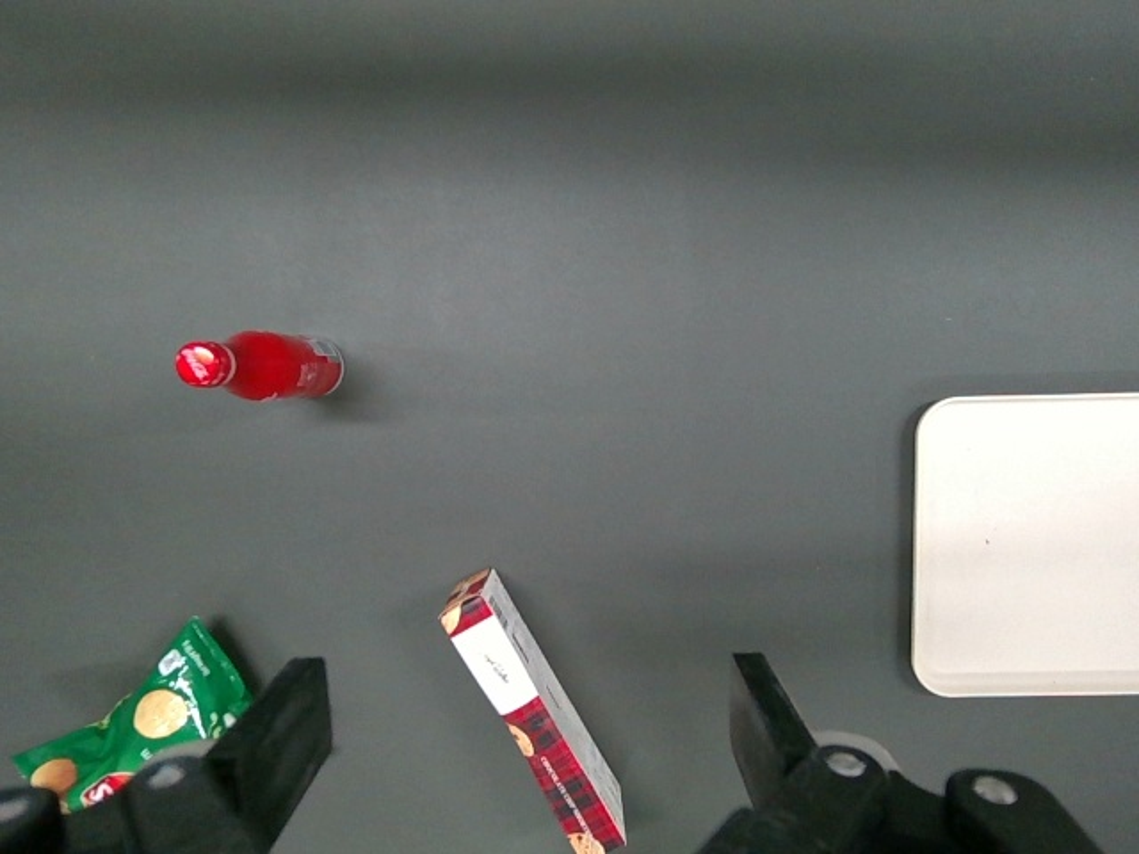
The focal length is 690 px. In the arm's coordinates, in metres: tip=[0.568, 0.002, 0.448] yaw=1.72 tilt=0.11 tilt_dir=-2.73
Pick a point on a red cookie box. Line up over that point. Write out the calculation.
Red cookie box: pixel (531, 730)
Going straight down, the gripper lands at: (572, 465)
Gap right in the picture ≈ -0.033 m
Gap up in the picture ≈ -0.201 m
Picture right, in the arm's axes = (cos(yaw), sin(yaw)) = (cos(1.72), sin(1.72)) = (-0.149, 0.989)
Picture up, in the arm's axes = (-sin(yaw), cos(yaw)) = (-0.989, -0.149)
Move = gap right * picture right + gap up * picture up = -0.033 * (-0.149, 0.989) + (-0.201) * (-0.989, -0.149) = (0.204, -0.003) m
New position = tip + move = (0.568, 0.002) + (0.204, -0.003) = (0.772, -0.001) m
Distance to move = sqrt(0.204^2 + (-0.003)^2) = 0.204 m
Lined up before moving (within 0.02 m)? 0.204 >= 0.02, so no
